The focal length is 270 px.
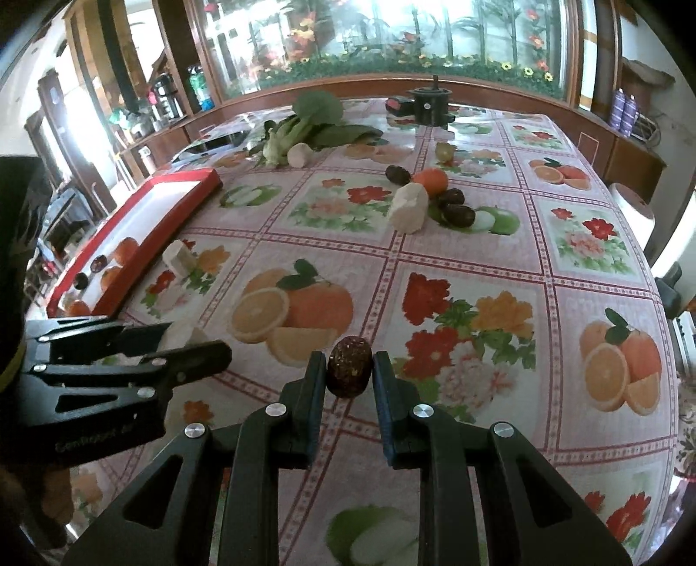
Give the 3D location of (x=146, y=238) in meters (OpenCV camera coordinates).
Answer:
(-0.206, -0.053, 0.216)

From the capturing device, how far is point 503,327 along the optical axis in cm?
14.3

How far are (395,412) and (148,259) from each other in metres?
0.279

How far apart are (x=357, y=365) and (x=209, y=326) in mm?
124

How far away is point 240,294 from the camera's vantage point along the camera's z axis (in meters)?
0.191

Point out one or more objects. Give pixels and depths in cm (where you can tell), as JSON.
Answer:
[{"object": "big flower mural", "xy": [391, 47]}, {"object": "small greenish fruit", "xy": [444, 150], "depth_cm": 26.1}, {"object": "tangerine", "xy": [430, 180], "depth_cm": 21.1}, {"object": "small dark brown wrinkly fruit", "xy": [349, 368], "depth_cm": 11.0}, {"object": "black cylindrical gadget", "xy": [430, 104], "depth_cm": 32.3}]

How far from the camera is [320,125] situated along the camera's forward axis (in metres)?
0.349

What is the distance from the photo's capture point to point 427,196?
0.197 metres

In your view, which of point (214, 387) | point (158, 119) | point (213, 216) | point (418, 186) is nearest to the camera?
point (214, 387)

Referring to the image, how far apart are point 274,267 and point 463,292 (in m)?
0.139

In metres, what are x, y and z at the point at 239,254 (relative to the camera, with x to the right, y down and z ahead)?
(-0.092, -0.032, 0.219)

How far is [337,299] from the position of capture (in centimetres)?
17.6

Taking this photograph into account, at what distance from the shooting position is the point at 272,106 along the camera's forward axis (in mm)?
1070

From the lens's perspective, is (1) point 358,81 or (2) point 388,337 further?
(1) point 358,81

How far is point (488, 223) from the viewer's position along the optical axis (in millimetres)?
200

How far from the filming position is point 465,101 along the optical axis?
833mm

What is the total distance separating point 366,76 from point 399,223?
44.03 inches

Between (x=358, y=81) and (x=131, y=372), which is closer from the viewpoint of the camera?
(x=131, y=372)
